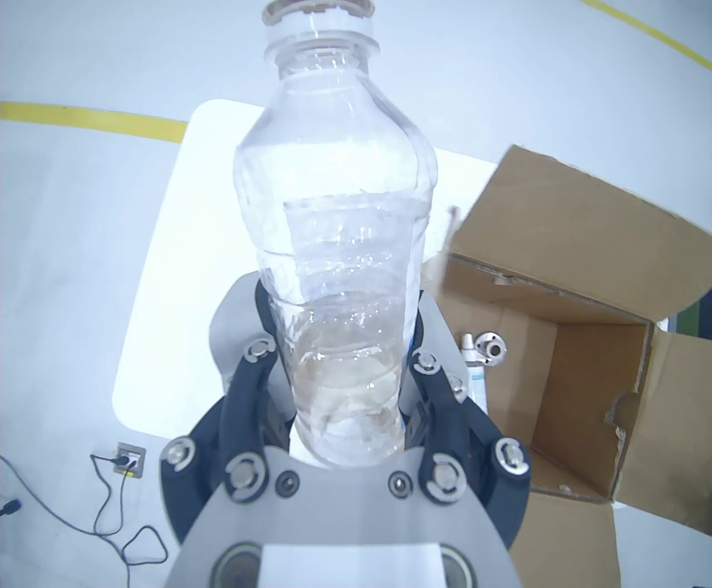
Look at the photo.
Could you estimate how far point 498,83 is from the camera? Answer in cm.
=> Approximately 117.2 cm
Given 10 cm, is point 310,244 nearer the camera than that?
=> Yes
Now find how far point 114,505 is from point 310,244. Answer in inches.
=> Approximately 57.6 in
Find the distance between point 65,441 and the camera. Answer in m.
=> Approximately 0.929 m
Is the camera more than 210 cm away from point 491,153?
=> No
